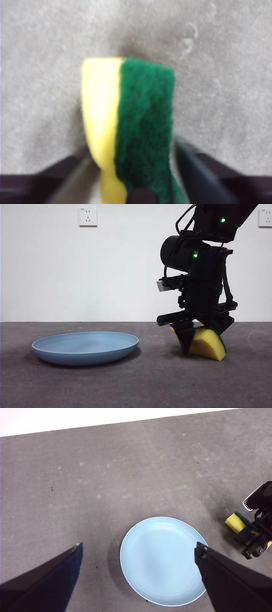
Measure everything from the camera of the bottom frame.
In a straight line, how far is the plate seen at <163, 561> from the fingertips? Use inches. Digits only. 12.6
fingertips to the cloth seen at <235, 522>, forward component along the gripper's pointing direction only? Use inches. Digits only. 12.3
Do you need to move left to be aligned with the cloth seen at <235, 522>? No
